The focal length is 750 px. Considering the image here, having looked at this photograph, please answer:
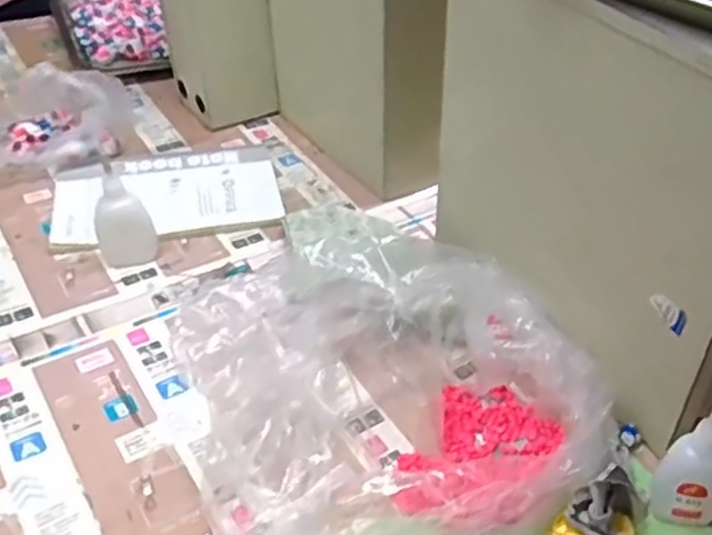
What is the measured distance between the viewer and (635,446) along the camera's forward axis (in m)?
0.51

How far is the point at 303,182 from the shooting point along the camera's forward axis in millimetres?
784

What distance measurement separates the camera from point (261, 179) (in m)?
0.77

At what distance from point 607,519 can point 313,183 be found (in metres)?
0.46

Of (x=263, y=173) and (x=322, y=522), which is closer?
(x=322, y=522)

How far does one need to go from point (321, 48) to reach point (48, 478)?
1.564 ft

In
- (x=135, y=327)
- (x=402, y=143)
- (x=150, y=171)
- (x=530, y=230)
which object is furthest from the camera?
(x=150, y=171)

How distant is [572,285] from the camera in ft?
1.73

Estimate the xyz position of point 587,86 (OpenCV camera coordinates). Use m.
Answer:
(0.145, -0.113, 0.453)

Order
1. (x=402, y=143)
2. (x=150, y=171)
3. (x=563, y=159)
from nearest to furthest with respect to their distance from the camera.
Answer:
(x=563, y=159) < (x=402, y=143) < (x=150, y=171)

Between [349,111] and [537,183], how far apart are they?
315 millimetres

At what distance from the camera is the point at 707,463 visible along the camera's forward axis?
42.9cm

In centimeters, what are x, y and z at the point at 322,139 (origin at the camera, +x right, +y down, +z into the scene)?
(-3.2, -14.1, 85.2)

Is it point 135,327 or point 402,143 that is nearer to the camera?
point 135,327

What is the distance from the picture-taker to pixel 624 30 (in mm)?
411

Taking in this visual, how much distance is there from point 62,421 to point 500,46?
15.72 inches

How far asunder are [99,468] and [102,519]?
0.131 feet

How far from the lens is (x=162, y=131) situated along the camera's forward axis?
861mm

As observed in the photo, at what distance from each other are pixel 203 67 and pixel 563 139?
0.47 m

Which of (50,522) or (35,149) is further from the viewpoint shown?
(35,149)

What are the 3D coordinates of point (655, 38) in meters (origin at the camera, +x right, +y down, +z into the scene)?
(0.164, -0.126, 0.393)

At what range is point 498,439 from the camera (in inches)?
20.44

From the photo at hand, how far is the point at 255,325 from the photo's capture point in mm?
470
